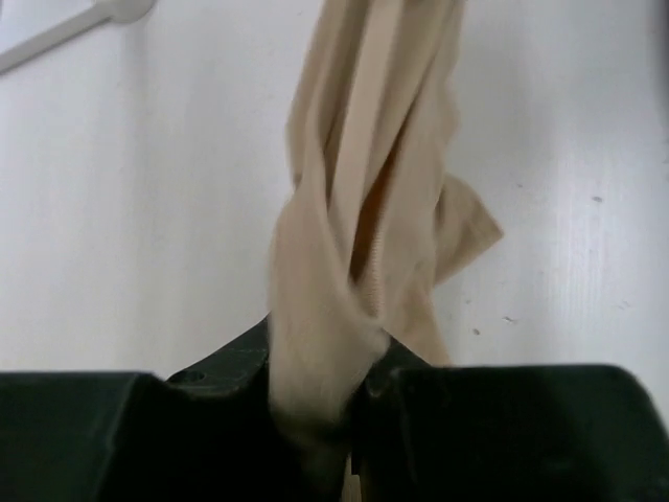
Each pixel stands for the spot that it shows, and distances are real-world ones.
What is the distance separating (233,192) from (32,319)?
0.224 meters

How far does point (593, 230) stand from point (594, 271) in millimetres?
33

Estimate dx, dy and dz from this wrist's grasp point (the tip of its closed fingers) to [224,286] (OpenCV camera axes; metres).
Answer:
(-0.093, 0.009, 0.208)

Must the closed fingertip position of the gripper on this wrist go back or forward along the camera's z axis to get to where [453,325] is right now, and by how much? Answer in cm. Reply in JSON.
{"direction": "forward", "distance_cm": 17.9}

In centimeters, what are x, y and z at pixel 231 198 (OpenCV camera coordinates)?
(-9.5, -5.3, 36.7)

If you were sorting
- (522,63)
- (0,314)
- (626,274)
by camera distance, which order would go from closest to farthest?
(626,274)
(522,63)
(0,314)

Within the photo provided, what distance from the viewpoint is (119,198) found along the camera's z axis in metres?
0.382

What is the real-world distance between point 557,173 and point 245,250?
10.63 inches

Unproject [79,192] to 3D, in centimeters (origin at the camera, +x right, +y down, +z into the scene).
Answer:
(-24.7, -6.1, 38.8)

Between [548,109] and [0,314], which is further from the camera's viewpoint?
[0,314]

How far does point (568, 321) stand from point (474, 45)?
0.246 metres

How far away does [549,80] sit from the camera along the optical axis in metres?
0.342

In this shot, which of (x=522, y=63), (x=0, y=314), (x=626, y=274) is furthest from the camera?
(x=0, y=314)

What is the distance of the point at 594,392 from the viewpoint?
0.033 meters

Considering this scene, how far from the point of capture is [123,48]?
15.75 inches

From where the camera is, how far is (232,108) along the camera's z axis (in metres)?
0.377

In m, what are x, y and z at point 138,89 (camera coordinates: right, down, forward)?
(-0.193, -0.162, 0.393)

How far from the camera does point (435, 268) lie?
0.324 metres

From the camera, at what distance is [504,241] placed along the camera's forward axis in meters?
0.331

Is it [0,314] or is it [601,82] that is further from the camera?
[0,314]

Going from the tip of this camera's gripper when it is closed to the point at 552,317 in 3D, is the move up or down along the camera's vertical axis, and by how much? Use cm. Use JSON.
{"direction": "down", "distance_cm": 3.1}

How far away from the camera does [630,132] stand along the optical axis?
329 millimetres

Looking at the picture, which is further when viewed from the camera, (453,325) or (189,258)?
(189,258)

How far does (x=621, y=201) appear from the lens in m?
0.324

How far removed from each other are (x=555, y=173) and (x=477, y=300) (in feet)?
0.404

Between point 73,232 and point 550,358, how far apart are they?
0.434 meters

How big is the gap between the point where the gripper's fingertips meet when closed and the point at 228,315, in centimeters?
22.6
